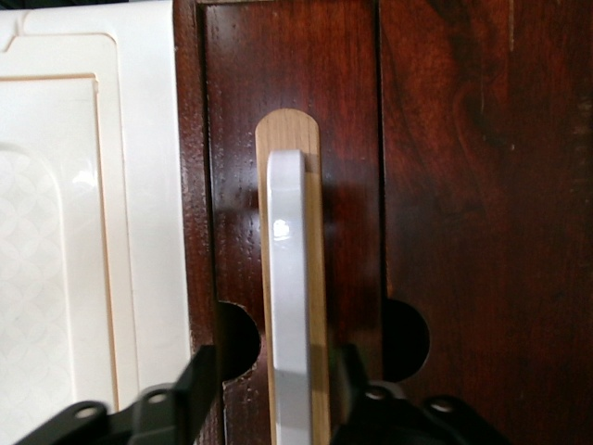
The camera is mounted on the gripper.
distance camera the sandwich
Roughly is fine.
The camera can't see the sandwich from here.

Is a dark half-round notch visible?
Yep

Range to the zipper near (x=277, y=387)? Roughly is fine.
I'd need a view that shows the zipper, and this one doesn't.

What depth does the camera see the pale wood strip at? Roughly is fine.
16 centimetres

